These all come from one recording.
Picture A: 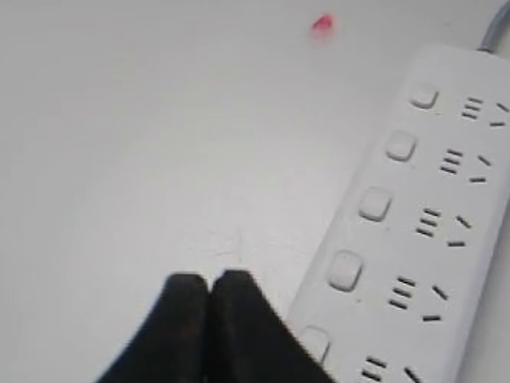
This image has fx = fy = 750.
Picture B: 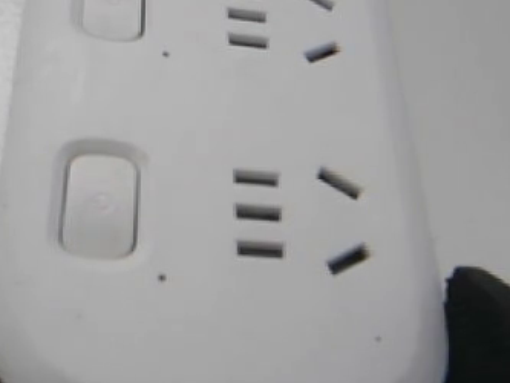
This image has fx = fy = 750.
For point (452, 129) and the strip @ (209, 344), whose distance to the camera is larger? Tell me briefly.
point (452, 129)
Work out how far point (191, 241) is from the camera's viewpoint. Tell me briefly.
Roughly 9.8 centimetres from the viewpoint.
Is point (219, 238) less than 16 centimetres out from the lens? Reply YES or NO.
YES
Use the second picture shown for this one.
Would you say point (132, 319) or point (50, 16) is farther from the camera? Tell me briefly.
The farther one is point (50, 16).
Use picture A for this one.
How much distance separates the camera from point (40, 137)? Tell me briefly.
It's 43.6 centimetres away.
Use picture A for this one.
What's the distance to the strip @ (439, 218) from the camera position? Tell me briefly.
35.5 centimetres.
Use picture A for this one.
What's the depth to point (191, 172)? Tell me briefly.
Approximately 41.8 centimetres.
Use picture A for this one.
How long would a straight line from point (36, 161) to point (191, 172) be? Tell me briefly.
About 9.0 centimetres, straight-line.
